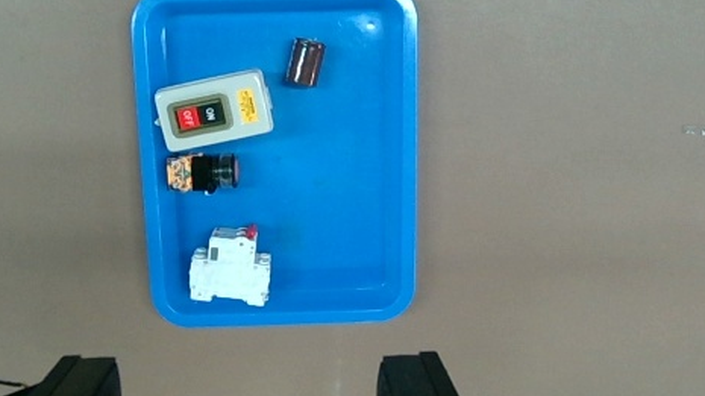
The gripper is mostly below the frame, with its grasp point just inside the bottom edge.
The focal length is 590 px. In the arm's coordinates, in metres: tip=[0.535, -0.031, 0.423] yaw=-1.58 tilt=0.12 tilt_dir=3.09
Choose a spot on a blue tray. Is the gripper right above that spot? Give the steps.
Blue tray: pixel (328, 188)
Where the gripper would land: (278, 138)
Gap right in the image ≈ 0.049 m
Gap up in the image ≈ -0.052 m
Image right, in the arm's axes = (cos(yaw), sin(yaw)) = (cos(-1.58), sin(-1.58)) = (-0.009, -1.000)
Image up, in the arm's axes = (-sin(yaw), cos(yaw)) = (1.000, -0.009)
Move = gap right * image right + gap up * image up = 0.049 * (-0.009, -1.000) + (-0.052) * (1.000, -0.009) = (-0.052, -0.049) m
Goal = tip + move = (0.535, -0.031) + (-0.052, -0.049) = (0.483, -0.080) m
Length of the move = sqrt((-0.052)^2 + (-0.049)^2) = 0.071 m
Lined up (within 0.02 m)? 0.071 >= 0.02, so no
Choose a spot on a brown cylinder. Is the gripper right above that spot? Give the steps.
Brown cylinder: pixel (307, 52)
Where the gripper would land: (278, 138)
Gap right in the image ≈ 0.028 m
Gap up in the image ≈ 0.084 m
Image right, in the arm's axes = (cos(yaw), sin(yaw)) = (cos(-1.58), sin(-1.58)) = (-0.009, -1.000)
Image up, in the arm's axes = (-sin(yaw), cos(yaw)) = (1.000, -0.009)
Move = gap right * image right + gap up * image up = 0.028 * (-0.009, -1.000) + 0.084 * (1.000, -0.009) = (0.084, -0.029) m
Goal = tip + move = (0.535, -0.031) + (0.084, -0.029) = (0.619, -0.060) m
Length of the move = sqrt(0.084^2 + (-0.029)^2) = 0.089 m
Lined up (within 0.02 m)? 0.089 >= 0.02, so no
